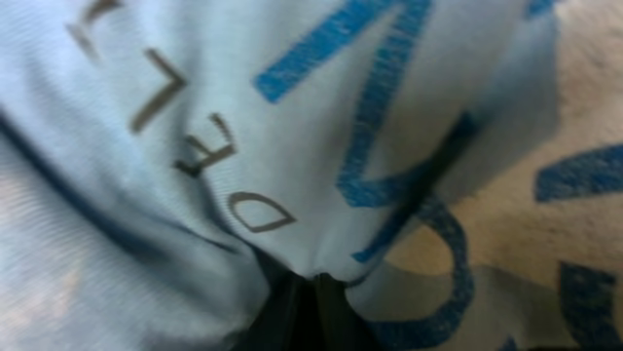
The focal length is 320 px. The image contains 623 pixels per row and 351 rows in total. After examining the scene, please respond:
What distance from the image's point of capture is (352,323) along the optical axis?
0.205ft
